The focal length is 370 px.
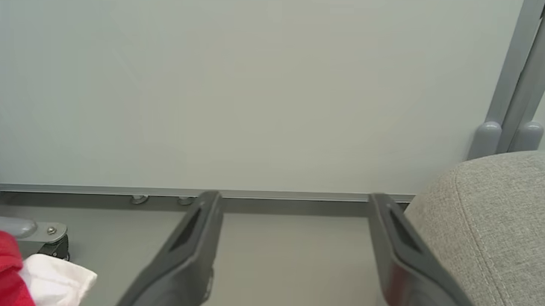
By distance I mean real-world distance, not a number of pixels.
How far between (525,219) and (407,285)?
0.233m

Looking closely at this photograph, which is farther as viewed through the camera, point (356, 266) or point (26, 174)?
point (26, 174)

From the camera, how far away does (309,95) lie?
22.85 inches

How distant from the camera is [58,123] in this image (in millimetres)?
655

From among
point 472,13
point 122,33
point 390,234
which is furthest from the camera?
point 122,33

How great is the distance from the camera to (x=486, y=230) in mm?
260

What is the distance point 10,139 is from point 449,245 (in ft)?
2.467

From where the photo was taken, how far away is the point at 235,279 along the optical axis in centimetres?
62.3

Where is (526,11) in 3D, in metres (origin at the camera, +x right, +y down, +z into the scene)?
(0.344, -0.192, 0.486)

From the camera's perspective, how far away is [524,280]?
21.8cm

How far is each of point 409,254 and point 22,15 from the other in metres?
0.659

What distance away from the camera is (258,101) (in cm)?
59.6

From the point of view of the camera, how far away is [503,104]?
0.558 m

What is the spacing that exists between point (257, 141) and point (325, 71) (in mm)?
169

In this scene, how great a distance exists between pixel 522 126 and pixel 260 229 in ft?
1.608

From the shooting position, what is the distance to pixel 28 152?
698 millimetres

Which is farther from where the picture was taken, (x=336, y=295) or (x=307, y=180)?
(x=307, y=180)

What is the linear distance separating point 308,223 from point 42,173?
53.9 cm

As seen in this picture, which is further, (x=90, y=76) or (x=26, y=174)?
(x=26, y=174)

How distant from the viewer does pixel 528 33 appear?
50.1 centimetres

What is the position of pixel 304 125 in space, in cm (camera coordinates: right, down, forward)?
(5.4, -4.5, 61.2)

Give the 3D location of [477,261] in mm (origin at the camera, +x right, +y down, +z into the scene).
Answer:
(144, 76, 247)

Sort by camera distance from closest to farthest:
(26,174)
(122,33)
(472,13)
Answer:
(472,13)
(122,33)
(26,174)
